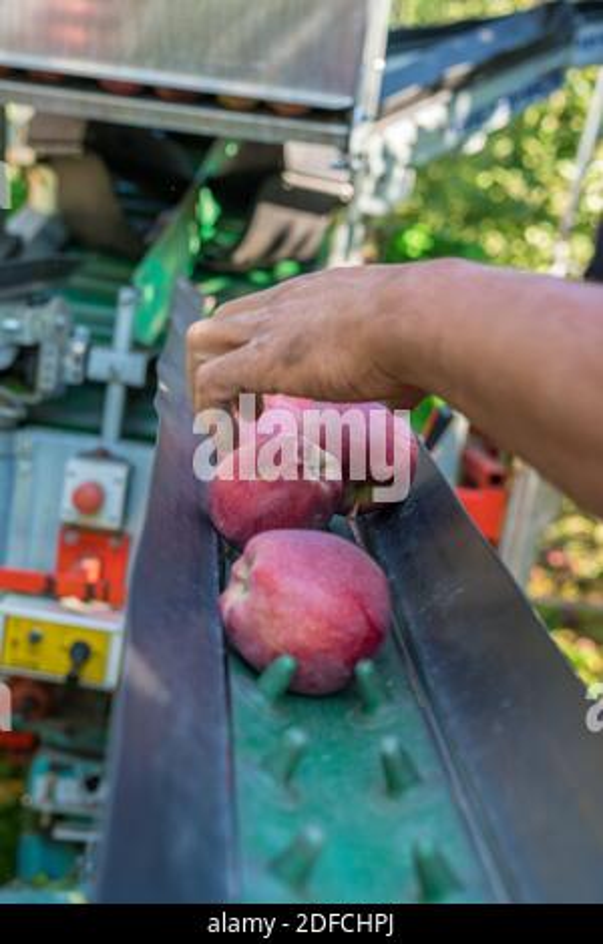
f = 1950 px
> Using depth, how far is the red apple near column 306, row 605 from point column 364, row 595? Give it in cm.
2.9 centimeters.
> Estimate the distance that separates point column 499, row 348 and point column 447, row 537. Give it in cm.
21.3 centimeters.
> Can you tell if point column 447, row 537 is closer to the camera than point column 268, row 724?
No.
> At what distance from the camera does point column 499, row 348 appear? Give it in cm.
81.9 centimeters.
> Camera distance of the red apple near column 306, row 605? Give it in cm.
92.1 centimeters.
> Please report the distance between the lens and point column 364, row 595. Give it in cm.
92.8 centimeters.
